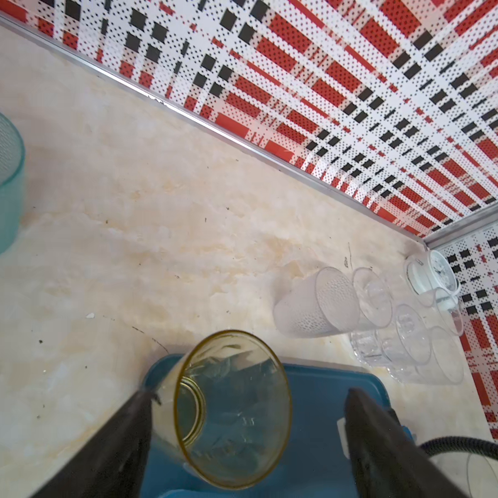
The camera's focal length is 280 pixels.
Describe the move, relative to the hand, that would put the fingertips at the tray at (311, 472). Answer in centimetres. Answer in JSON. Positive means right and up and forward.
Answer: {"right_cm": 7.6, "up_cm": -29.0, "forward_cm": 12.1}
